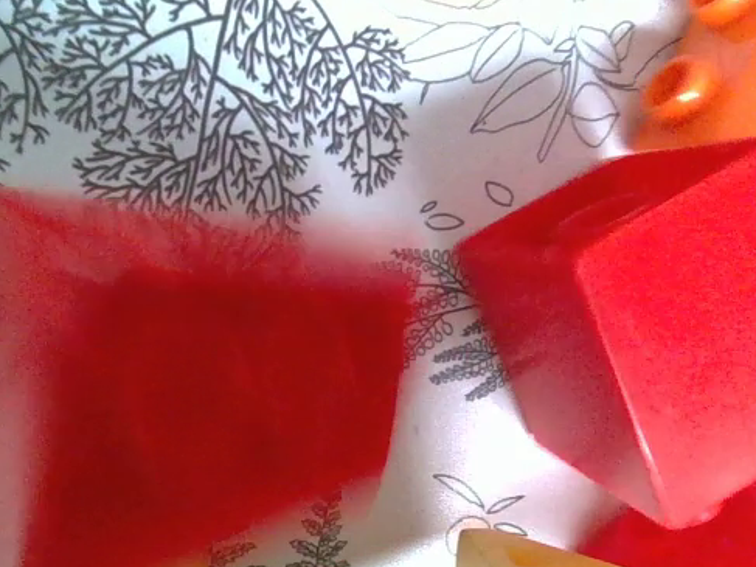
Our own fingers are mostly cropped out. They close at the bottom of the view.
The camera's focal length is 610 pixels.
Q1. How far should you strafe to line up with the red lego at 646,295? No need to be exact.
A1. 4 cm right.

